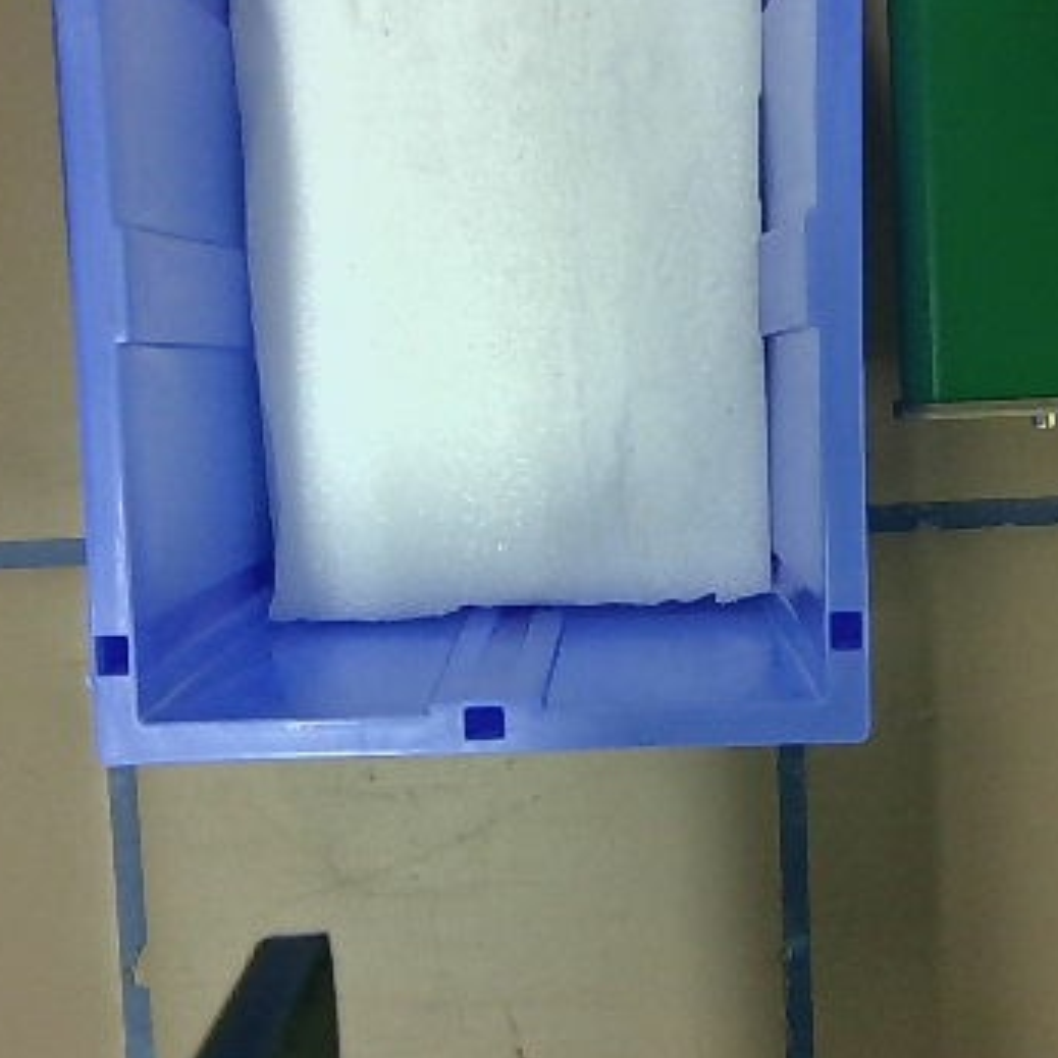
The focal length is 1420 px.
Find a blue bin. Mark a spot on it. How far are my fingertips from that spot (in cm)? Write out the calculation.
Where the fingertips would meet: at (757, 966), depth: about 16.0 cm
Blue bin: at (200, 680), depth: about 40.6 cm
Forward = object depth - fingertip depth = 40.6 - 16.0 = 24.6 cm
Right of the fingertips: about -14.0 cm
Down from the fingertips: about 0.6 cm
Straight-line distance = sqrt(forward^2 + right^2 + down^2) = sqrt(24.6^2 + (-14.0)^2 + 0.6^2) = 28.3 cm
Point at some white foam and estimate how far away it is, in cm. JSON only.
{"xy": [499, 16], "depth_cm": 46.2}
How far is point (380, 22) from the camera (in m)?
0.461
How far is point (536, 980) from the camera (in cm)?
52.0
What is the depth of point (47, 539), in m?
0.503
